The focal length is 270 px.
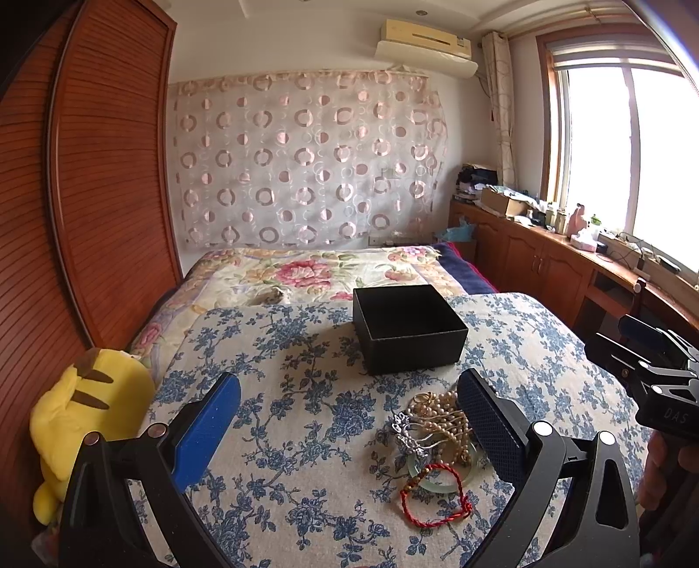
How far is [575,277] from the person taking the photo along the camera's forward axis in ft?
3.401

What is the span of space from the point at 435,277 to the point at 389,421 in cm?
108.6

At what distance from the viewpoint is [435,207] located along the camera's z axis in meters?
2.201

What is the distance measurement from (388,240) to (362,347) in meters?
2.036

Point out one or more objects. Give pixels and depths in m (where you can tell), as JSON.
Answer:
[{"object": "flowered quilt", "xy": [306, 271], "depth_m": 1.291}, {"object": "yellow plush toy", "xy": [83, 415]}, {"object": "open black box", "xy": [409, 328], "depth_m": 0.394}, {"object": "slatted wooden wardrobe", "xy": [101, 197]}, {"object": "red cord bracelet", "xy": [437, 498]}, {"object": "blue floral cloth", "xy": [297, 393], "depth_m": 0.293}]

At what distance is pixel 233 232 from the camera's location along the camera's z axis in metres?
2.036

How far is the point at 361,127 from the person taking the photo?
1808 mm

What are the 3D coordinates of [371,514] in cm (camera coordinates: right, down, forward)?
(1.8, 18.1, 17.0)

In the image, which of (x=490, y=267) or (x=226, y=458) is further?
(x=490, y=267)

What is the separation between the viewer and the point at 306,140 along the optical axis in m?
1.802

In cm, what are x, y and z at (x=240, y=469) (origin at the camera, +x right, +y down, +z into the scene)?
(-10.2, 16.2, 20.1)

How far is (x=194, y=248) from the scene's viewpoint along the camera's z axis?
2021 mm

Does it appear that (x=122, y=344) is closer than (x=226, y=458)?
No

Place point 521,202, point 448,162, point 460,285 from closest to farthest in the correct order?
point 460,285 < point 521,202 < point 448,162

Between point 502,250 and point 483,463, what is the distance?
69.97 inches

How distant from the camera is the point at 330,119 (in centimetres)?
174.5

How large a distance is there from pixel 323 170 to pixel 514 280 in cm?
162.4

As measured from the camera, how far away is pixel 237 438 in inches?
9.12
